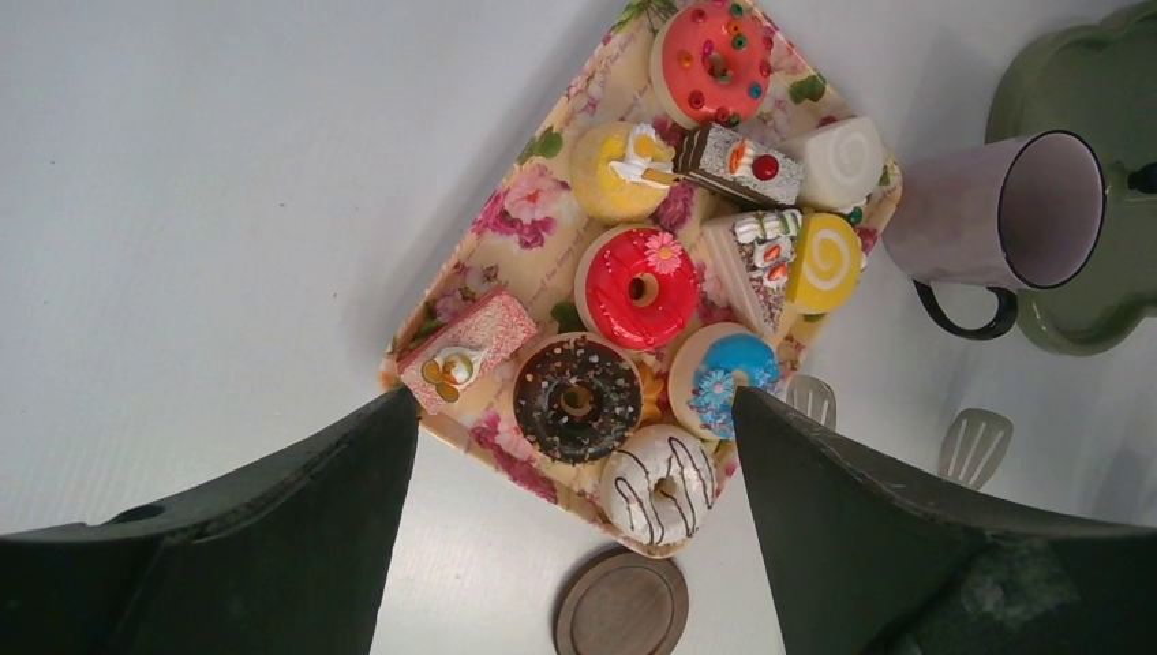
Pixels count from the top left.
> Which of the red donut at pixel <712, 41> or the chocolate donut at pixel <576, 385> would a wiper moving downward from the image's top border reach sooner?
The red donut.
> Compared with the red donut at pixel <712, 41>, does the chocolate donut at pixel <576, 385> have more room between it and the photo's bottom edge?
No.
